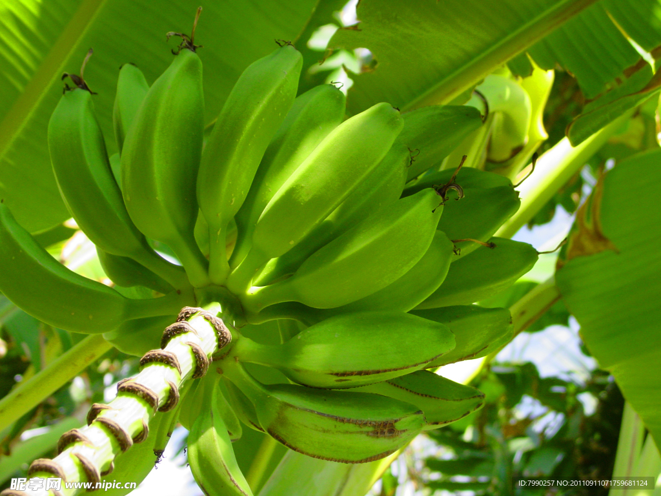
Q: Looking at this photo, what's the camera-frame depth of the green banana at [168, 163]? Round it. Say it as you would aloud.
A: forty-seven centimetres
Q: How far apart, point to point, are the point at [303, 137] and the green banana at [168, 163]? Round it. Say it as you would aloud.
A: nine centimetres
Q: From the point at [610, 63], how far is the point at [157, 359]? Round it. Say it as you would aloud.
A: fifty-one centimetres
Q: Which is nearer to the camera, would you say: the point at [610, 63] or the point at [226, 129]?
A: the point at [226, 129]
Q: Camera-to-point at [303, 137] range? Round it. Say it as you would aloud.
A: fifty-one centimetres
